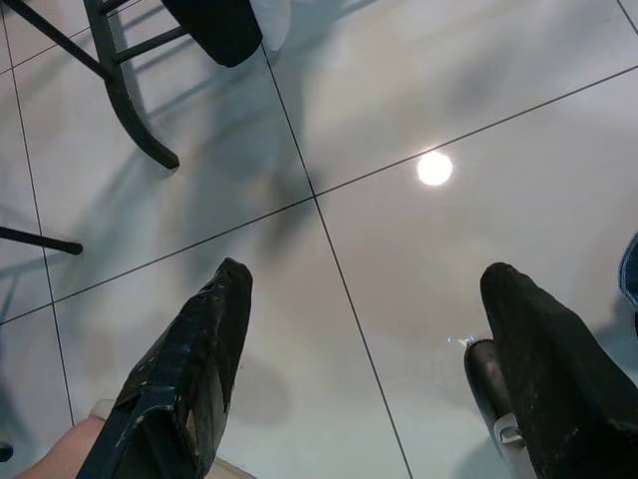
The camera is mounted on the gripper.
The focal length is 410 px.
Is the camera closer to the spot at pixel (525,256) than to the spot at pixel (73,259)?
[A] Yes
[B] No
[A]
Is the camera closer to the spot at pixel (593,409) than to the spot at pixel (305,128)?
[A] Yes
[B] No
[A]
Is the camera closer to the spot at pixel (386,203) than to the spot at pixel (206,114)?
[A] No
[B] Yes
[B]
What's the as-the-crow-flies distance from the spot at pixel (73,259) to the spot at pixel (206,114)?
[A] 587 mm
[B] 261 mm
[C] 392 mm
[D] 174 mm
[C]
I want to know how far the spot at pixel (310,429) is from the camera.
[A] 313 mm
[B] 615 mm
[B]
